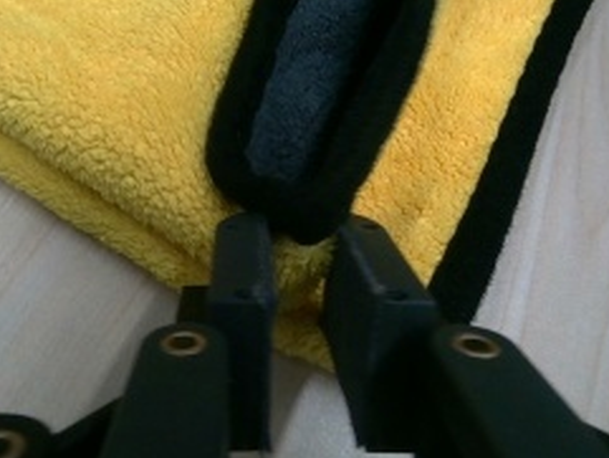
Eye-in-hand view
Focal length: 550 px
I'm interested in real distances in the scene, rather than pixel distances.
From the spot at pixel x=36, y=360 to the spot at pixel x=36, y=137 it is 4.8 centimetres.
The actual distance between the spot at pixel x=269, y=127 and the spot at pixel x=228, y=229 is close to 3.1 centimetres.
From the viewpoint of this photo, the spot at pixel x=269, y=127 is 11.5 centimetres away.
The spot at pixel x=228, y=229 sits 9.2 centimetres from the camera.
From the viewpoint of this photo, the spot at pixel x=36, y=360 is 11.2 centimetres away.
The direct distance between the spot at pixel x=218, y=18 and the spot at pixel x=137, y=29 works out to 2.1 centimetres.
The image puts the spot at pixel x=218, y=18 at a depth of 13.0 centimetres.
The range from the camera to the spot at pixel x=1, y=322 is 11.3 centimetres.
